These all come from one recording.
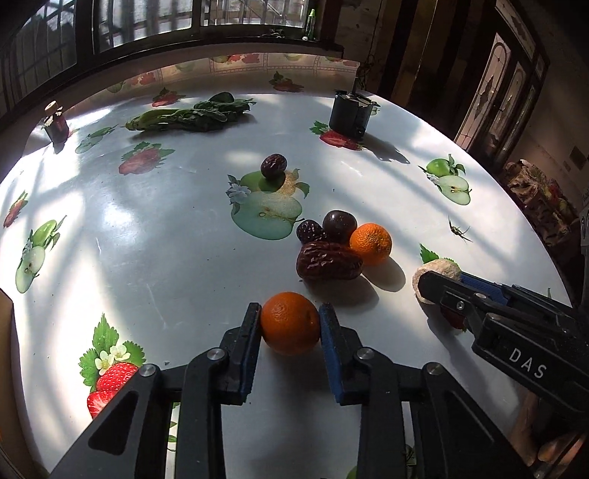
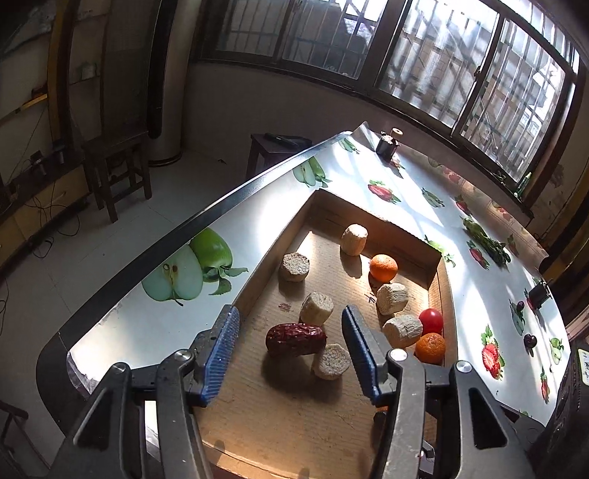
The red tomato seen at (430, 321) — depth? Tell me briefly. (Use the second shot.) Estimated at 0.202 m.
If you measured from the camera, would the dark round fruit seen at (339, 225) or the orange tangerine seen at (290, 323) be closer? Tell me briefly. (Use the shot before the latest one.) The orange tangerine is closest.
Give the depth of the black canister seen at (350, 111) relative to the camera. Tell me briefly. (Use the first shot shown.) Approximately 0.280 m.
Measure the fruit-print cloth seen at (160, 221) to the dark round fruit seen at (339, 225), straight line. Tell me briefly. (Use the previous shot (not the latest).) Close to 0.143 m.
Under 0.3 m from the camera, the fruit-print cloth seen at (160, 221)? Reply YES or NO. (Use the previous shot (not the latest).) YES
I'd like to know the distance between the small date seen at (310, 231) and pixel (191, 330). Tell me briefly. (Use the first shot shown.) 0.102 m or so.
